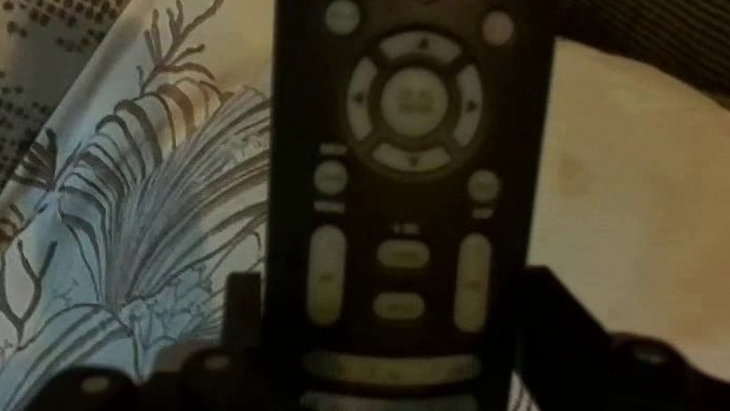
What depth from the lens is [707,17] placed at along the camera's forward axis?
0.478 meters

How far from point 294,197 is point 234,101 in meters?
0.261

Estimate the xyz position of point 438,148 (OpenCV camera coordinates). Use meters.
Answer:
(0.012, -0.010, 0.135)

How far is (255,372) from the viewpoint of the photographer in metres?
0.119

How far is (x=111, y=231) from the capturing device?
1.223 ft

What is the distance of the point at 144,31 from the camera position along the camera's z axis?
1.355ft

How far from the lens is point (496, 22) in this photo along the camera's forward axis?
0.440 feet

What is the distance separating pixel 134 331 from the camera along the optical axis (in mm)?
334

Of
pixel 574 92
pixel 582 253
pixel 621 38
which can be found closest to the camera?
pixel 582 253

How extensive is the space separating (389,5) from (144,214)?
26.3cm

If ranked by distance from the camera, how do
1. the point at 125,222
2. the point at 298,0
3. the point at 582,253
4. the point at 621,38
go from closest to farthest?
the point at 298,0 < the point at 582,253 < the point at 125,222 < the point at 621,38

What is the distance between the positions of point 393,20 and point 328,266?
4.3cm

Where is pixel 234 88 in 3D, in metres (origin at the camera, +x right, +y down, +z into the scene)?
(-0.067, -0.060, 0.396)

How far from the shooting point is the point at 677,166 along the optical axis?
12.45 inches

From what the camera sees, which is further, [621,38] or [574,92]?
[621,38]

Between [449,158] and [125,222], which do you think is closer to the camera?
[449,158]

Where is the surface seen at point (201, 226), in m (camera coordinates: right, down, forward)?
(-0.073, 0.009, 0.341)

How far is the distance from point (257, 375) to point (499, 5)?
7.2 centimetres

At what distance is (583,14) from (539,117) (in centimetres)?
41.4

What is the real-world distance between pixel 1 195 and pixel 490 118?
363mm

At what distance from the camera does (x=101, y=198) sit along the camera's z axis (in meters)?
0.388

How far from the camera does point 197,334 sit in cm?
31.7
